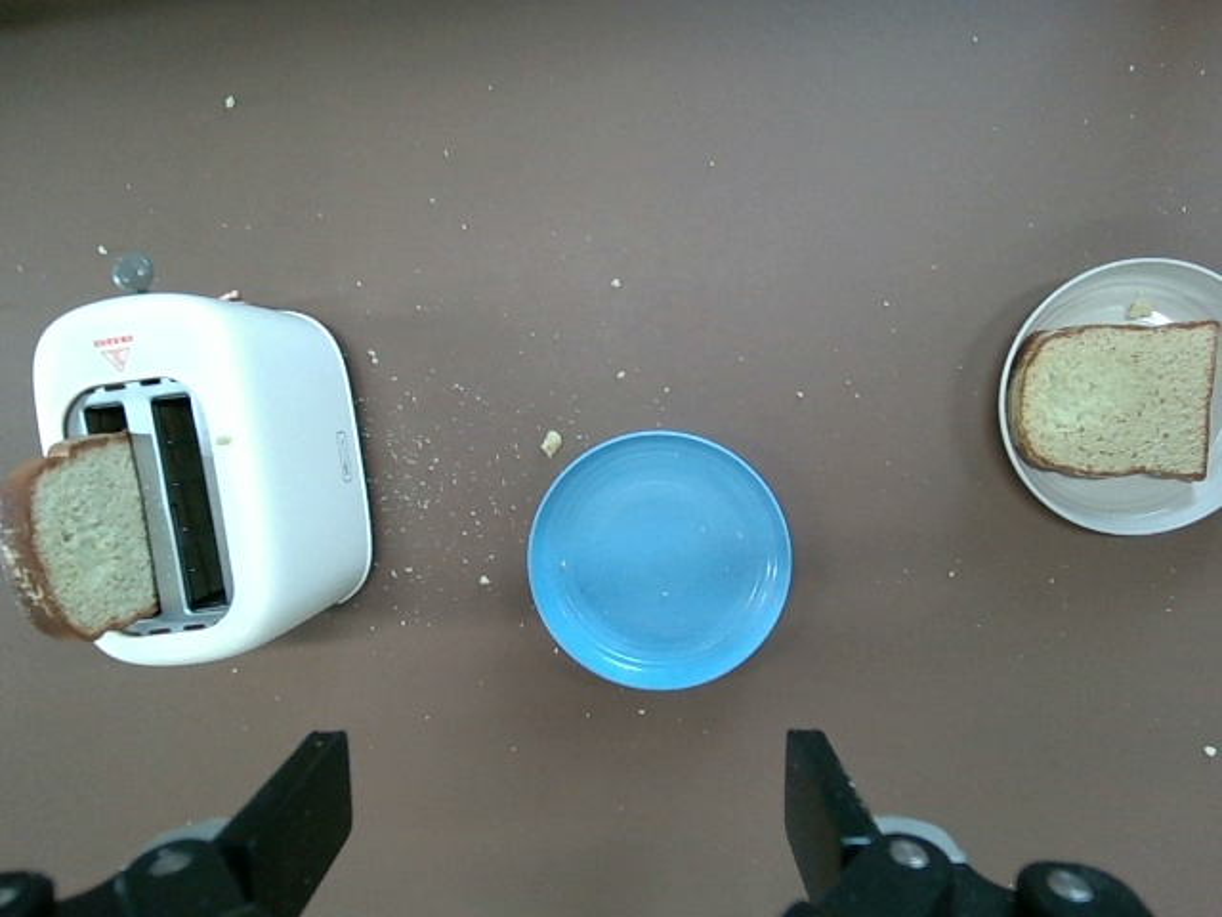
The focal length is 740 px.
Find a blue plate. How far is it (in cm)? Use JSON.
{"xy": [659, 560], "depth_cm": 57.3}
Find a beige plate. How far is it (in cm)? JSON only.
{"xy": [1112, 503], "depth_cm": 54.3}
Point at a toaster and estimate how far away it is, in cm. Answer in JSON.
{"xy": [201, 503], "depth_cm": 44.2}
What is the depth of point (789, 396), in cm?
56.0
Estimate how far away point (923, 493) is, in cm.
56.1
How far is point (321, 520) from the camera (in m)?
0.50
